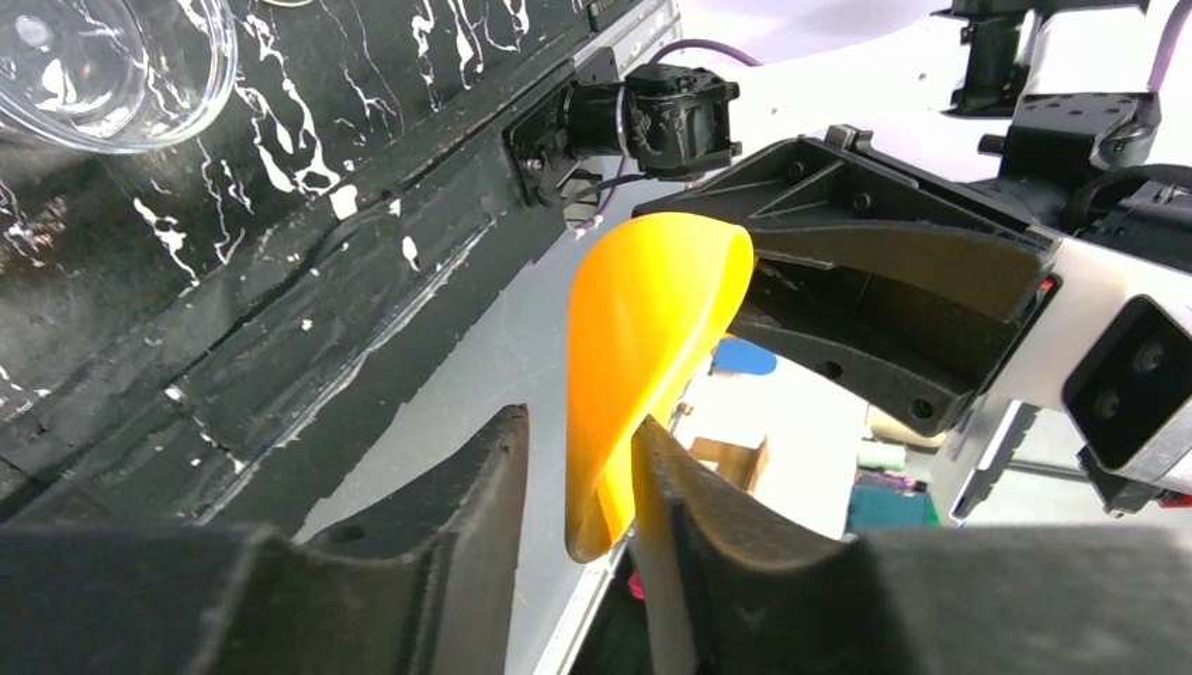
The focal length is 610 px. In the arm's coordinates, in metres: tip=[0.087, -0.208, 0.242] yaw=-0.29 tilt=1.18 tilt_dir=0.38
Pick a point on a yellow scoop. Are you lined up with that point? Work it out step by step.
Yellow scoop: pixel (664, 273)
Spot straight below the gripper: (95, 318)
Offset right in the picture ≈ 0.012 m
Offset up in the picture ≈ 0.035 m
Picture right, in the arm's axes = (cos(yaw), sin(yaw)) = (cos(-0.29), sin(-0.29)) = (0.958, -0.286)
Picture up, in the arm's axes = (-sin(yaw), cos(yaw)) = (0.286, 0.958)
Move = offset right · picture right + offset up · picture up = 0.012 · (0.958, -0.286) + 0.035 · (0.286, 0.958) = (0.022, 0.030) m
Target = tip + move = (0.087, -0.208) + (0.022, 0.030) = (0.109, -0.178) m
Distance to move = √(0.022² + 0.030²) = 0.037 m
Lined up (within 0.02 m)? 0.037 ≥ 0.02, so no
